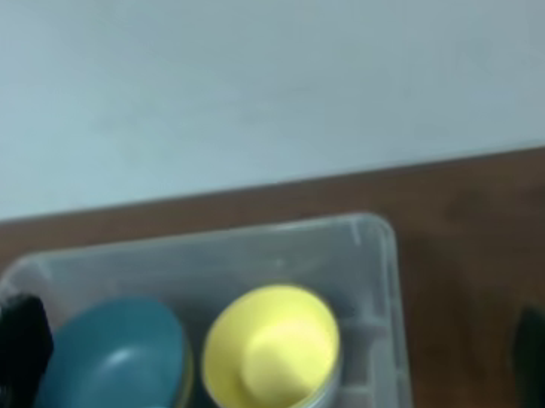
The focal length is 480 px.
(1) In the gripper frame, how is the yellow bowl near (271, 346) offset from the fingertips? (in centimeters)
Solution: 0.3 cm left, 27.3 cm down and 26.9 cm forward
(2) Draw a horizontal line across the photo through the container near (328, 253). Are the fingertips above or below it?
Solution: below
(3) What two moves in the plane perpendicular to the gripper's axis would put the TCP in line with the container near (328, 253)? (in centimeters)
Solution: 4.7 cm right and 17.7 cm down
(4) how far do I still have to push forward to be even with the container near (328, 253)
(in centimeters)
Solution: 28.1 cm
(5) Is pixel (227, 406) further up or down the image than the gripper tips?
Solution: down
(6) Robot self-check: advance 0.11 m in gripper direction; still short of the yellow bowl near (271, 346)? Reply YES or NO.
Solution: YES
